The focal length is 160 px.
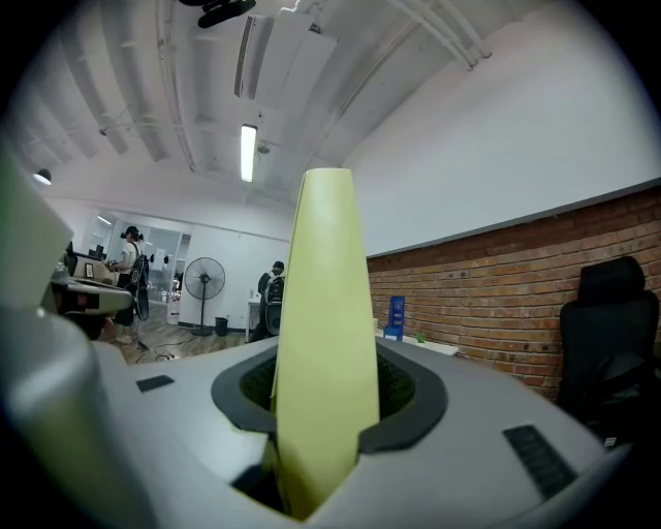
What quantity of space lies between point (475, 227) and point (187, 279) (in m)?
3.78

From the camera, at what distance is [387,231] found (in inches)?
51.15

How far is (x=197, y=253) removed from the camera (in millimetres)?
2602

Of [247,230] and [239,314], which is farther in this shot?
[247,230]

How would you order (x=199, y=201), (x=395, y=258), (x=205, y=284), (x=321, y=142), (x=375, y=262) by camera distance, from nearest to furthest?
(x=395, y=258) → (x=375, y=262) → (x=321, y=142) → (x=205, y=284) → (x=199, y=201)

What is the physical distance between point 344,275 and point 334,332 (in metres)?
0.03

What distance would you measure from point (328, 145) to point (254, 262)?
264.3 cm

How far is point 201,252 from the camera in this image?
2642 millimetres

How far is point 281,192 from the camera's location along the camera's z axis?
129.67 inches

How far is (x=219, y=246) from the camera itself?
111.44 inches

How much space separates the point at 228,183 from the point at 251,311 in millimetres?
2897

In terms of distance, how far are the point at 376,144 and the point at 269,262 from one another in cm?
295.0

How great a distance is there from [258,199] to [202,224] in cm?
135.8

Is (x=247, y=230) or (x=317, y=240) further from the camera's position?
(x=247, y=230)

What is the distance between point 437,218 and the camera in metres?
0.90

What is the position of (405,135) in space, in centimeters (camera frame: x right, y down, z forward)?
(70.9, -119.6, 116.9)

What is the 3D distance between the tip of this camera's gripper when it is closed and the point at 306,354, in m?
0.04

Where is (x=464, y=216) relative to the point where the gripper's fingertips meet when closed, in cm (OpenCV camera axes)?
(79.0, -31.7, 63.0)

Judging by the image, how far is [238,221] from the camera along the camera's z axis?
3071 millimetres

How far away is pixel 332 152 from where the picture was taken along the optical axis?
2.10m

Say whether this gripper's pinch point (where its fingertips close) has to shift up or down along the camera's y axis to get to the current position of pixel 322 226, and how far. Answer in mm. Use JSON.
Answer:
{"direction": "up", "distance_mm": 74}

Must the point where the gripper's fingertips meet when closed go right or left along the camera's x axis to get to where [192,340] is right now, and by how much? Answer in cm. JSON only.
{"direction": "left", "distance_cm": 229.9}

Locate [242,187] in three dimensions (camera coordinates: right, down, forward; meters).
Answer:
(-2.052, -1.711, 3.145)

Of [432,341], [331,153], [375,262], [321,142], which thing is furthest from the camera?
[331,153]

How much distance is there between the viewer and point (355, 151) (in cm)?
198.4

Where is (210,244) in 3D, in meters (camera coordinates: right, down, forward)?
(-2.479, -0.350, 2.742)

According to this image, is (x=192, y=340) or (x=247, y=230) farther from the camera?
(x=247, y=230)
